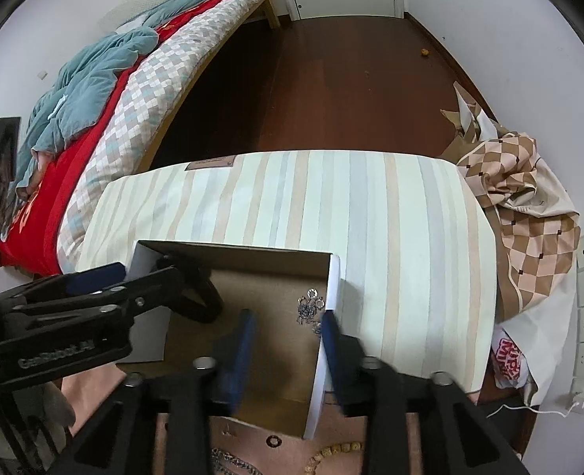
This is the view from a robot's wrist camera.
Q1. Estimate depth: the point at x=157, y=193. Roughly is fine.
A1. 30 cm

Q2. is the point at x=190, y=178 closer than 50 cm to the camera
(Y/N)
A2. Y

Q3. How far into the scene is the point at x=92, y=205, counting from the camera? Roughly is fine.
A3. 34 cm

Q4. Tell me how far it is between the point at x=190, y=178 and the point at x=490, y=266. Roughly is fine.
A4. 36 cm

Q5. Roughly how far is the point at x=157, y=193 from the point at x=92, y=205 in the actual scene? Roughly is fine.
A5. 19 cm

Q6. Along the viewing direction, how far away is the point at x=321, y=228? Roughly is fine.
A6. 23 cm

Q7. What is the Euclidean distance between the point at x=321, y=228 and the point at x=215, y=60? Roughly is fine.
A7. 174 cm

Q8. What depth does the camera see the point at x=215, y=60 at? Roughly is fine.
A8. 132 cm

